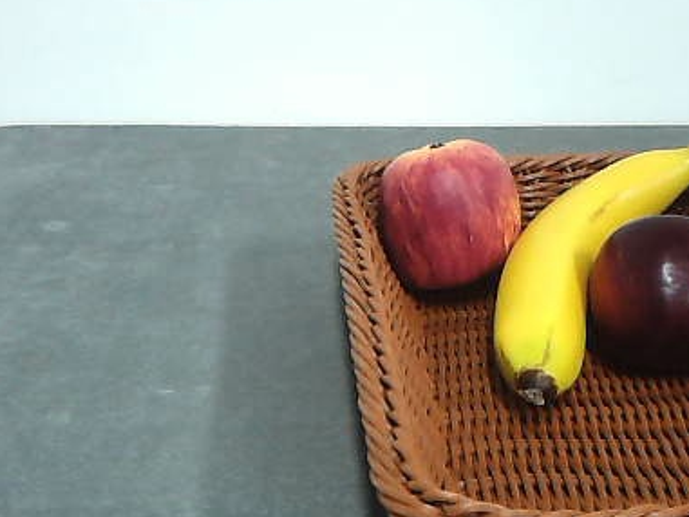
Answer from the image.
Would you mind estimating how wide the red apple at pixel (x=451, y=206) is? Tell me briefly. It measures about 0.068 m.
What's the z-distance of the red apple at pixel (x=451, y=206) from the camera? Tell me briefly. Roughly 0.381 m.
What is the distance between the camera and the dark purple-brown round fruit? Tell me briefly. The camera is 0.334 m from the dark purple-brown round fruit.
